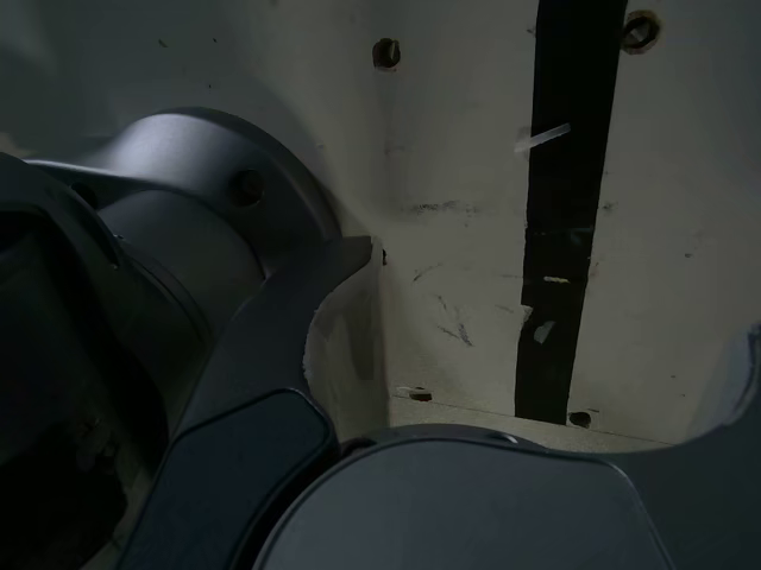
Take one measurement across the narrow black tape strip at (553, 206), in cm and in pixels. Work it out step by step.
Actual size ≈ 2.0 cm
Endpoints: (527, 203), (595, 212)
Size in pixels = √((595 − 527)² + (212 − 203)²) = 69 px
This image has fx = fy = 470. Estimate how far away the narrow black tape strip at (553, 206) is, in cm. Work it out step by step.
Distance = focal length × actual size / size in pixels = 470 × 2.0 / 69 = 13.6 cm
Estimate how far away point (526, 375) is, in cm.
18.4
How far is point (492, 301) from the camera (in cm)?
17.0
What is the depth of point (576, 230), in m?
0.146
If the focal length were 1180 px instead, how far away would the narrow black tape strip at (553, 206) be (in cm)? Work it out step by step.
Distance = focal length × actual size / size in pixels = 1180 × 2.0 / 69 = 34.2 cm
